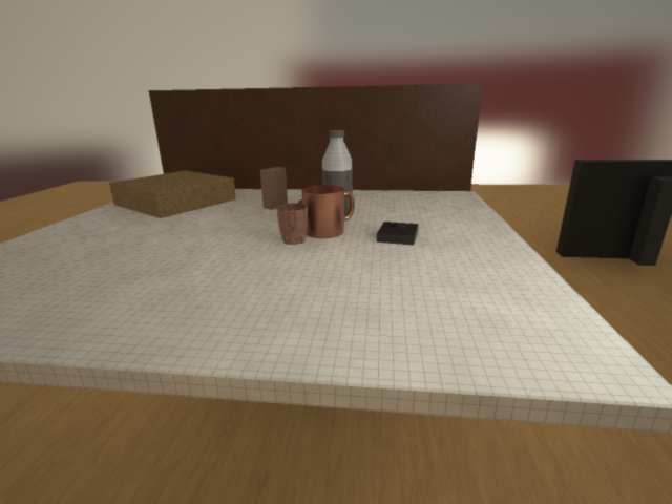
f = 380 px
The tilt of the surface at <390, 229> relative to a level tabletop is 0 deg.
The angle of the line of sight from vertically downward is 69 deg.
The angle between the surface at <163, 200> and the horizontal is 89 deg.
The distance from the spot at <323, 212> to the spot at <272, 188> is 257 mm.
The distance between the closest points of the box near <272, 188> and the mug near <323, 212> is 179 mm.
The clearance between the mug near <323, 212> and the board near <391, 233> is 63 mm.
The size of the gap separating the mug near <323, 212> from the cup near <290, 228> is 6 mm.
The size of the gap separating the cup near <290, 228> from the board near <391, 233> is 126 mm.
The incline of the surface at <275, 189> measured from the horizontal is 90 deg.
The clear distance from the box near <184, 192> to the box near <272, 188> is 126 mm.
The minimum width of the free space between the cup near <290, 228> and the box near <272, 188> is 211 mm.
